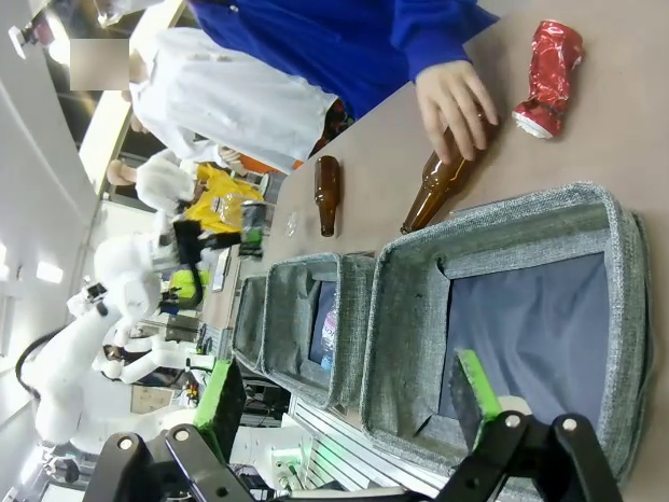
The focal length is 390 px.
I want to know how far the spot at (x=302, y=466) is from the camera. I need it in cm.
94.2
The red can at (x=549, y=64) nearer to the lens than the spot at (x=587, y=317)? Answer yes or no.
no
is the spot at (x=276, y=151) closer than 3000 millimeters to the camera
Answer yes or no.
yes
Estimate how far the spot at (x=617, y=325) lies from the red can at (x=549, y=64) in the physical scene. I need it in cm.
27.7
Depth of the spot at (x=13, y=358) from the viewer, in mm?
2618
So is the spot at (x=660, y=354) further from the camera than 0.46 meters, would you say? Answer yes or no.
no
